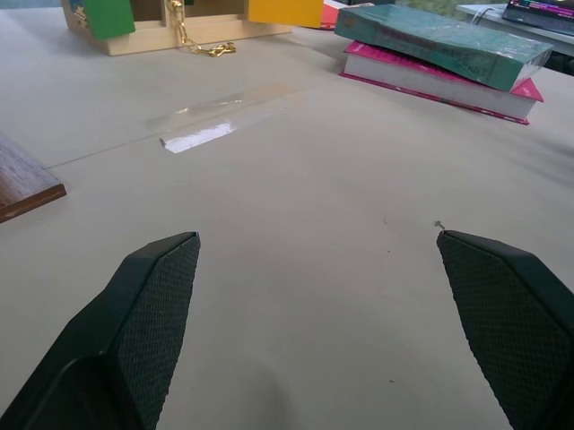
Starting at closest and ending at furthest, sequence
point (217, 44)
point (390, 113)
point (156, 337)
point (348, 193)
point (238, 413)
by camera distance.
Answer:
1. point (156, 337)
2. point (238, 413)
3. point (348, 193)
4. point (390, 113)
5. point (217, 44)

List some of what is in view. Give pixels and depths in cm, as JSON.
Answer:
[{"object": "box", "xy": [161, 18], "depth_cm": 40.7}, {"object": "book", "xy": [439, 40], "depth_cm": 40.9}]

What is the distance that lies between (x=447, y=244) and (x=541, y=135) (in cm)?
38.8

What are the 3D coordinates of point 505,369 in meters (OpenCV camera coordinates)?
(0.044, 0.031, 0.072)

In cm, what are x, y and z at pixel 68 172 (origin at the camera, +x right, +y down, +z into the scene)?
(-13.7, -2.9, 22.0)

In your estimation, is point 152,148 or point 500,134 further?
point 500,134

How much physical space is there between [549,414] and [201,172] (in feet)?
0.719

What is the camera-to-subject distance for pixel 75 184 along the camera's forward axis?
0.212 m

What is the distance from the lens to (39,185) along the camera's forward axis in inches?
7.77

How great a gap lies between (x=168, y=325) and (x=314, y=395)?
0.081m

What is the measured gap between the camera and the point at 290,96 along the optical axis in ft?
1.210

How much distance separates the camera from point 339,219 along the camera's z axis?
0.224 metres

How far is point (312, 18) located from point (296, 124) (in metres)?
0.248

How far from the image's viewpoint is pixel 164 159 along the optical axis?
246 millimetres

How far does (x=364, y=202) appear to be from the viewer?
0.797 feet

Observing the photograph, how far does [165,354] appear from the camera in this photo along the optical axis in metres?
0.074

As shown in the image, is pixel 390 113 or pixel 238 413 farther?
pixel 390 113

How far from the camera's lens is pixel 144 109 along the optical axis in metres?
0.298
